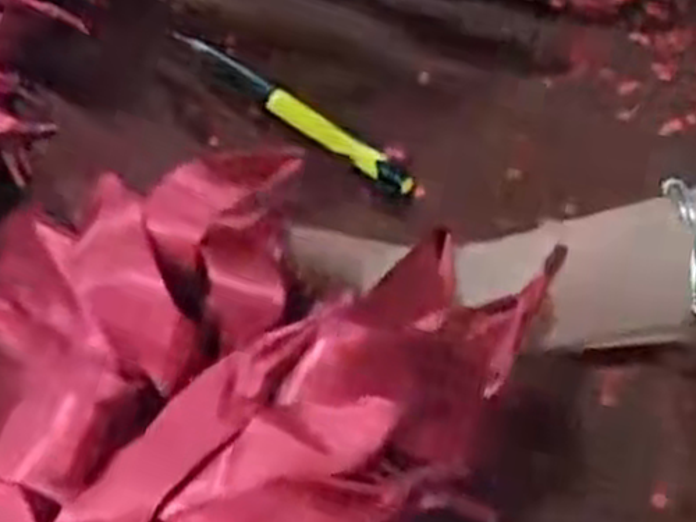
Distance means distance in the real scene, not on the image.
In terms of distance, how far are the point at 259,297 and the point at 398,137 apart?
235 mm

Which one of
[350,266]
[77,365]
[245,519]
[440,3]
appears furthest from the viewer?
[440,3]

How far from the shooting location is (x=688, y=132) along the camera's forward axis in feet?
1.553

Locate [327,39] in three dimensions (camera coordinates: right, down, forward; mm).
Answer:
(-9, -100, 498)

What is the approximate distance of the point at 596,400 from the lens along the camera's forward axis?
40.6 centimetres

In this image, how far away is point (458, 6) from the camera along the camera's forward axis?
0.507 m

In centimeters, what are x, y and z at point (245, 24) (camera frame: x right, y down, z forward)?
(-4.7, -10.8, 50.2)

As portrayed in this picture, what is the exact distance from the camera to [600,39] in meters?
0.503

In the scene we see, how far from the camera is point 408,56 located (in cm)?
49.2

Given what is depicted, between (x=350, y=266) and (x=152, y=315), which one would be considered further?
(x=350, y=266)

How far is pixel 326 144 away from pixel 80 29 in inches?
4.97

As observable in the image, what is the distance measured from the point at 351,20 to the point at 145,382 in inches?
11.45

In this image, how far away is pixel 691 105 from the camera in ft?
1.587

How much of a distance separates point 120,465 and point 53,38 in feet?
0.968

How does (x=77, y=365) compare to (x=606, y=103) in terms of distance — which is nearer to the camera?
(x=77, y=365)

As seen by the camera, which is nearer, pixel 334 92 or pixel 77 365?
pixel 77 365

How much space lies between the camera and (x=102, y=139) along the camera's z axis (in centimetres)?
48.1

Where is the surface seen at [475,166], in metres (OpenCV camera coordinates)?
(0.054, -0.040, 0.469)

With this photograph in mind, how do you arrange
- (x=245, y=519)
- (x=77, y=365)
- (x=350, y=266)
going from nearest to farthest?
(x=245, y=519), (x=77, y=365), (x=350, y=266)

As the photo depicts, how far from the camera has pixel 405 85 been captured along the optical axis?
0.483 m

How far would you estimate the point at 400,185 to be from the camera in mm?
463

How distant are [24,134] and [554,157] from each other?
8.75 inches

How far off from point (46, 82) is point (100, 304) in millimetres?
261
